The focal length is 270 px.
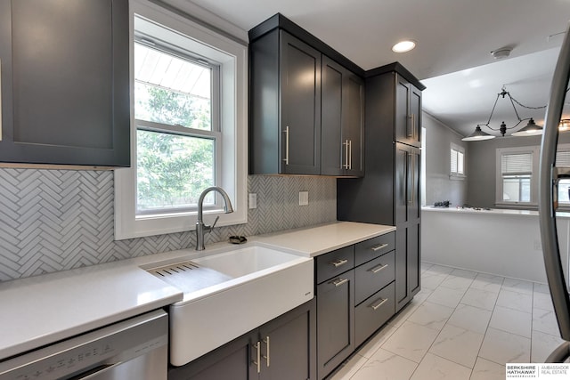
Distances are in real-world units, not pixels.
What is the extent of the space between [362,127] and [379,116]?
186mm

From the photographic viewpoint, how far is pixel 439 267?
13.2ft

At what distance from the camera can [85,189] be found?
49.4 inches

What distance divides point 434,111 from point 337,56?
353cm

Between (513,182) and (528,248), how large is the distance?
468 cm

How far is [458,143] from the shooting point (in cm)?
662

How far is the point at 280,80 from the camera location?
1.74m

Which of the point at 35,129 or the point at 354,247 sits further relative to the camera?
the point at 354,247

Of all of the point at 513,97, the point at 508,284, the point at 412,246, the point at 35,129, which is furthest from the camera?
the point at 513,97

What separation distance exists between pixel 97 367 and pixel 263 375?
2.41ft

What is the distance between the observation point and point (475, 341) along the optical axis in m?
2.14

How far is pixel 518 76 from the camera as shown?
326 cm

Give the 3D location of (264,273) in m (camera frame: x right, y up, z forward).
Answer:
(-0.10, -0.39, 1.23)

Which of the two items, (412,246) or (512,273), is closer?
(412,246)

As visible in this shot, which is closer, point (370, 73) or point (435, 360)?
point (435, 360)

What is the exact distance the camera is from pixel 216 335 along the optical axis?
1022 mm

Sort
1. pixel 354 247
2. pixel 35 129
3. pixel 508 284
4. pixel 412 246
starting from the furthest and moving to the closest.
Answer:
pixel 508 284 → pixel 412 246 → pixel 354 247 → pixel 35 129

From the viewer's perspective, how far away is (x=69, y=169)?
1160 millimetres

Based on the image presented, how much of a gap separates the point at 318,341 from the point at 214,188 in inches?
42.5

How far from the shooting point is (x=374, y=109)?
99.2 inches

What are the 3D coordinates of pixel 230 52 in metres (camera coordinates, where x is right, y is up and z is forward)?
(-0.37, 0.92, 1.80)

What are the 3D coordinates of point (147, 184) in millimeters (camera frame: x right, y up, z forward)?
(-797, 31, 1548)

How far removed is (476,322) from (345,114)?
7.32 feet
